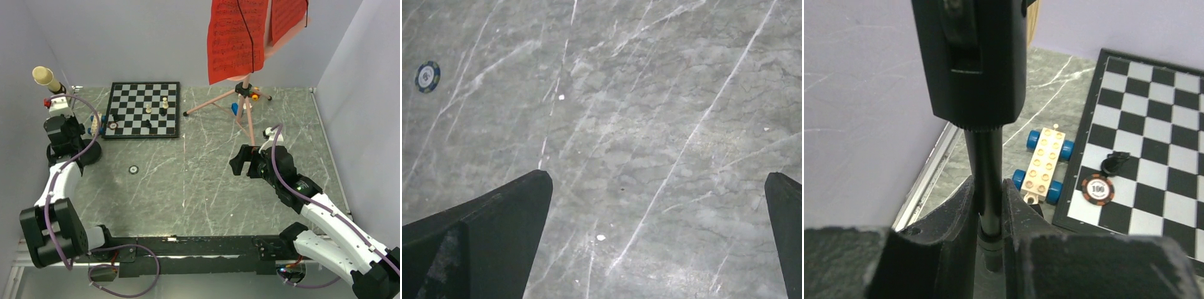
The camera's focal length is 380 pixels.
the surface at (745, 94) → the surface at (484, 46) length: 0.307 m.
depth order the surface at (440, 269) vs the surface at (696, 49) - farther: The surface at (696, 49).
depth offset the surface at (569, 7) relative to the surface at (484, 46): -0.059 m.
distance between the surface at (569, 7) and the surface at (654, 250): 0.257 m.
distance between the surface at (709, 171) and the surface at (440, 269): 0.240 m.
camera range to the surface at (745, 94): 0.286 m.
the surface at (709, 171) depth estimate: 0.295 m.
